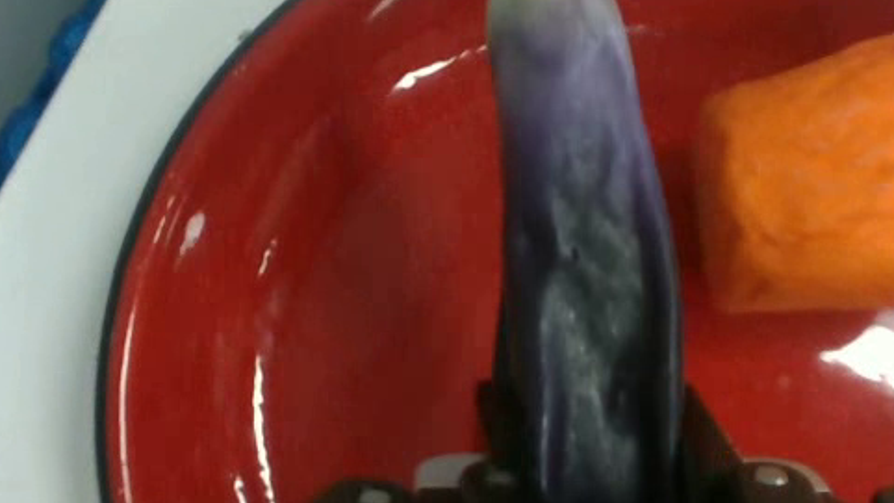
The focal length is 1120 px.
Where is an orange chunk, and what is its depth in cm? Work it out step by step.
Position in the image: (839, 179)
Edges: (829, 55), (848, 311)
Size in pixels = sqrt((848 - 829)^2 + (311 - 55)^2) = 257 px
Actual size ≈ 5.5 cm
Distance from the camera = focal length * actual size / size in pixels = 1120 * 5.5 / 257 = 24.0 cm
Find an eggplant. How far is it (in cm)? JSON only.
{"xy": [579, 264], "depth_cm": 15.2}
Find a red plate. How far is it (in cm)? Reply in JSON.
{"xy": [293, 320], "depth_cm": 28.0}
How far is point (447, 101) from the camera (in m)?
0.291
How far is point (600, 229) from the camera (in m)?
0.152
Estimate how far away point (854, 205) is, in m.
0.229
